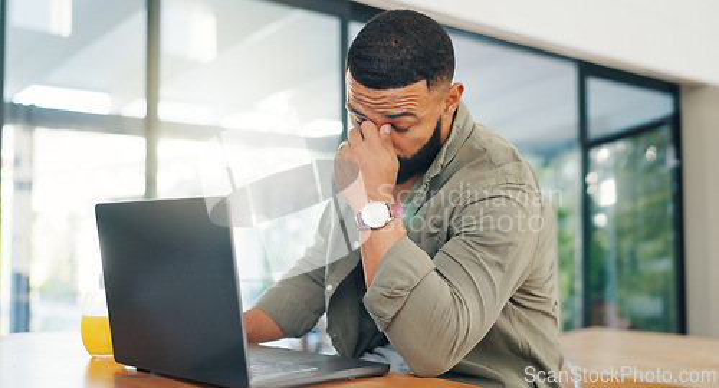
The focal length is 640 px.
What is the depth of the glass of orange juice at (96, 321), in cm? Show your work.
Opposite edges: (99, 275), (110, 356)
Physical span ≈ 12.8 cm
Span in pixels = √((110 − 99)² + (356 − 275)²) = 82 px
Distance from the camera = focal length × physical span ÷ span in pixels = 640 × 12.8 ÷ 82 = 99.9 cm
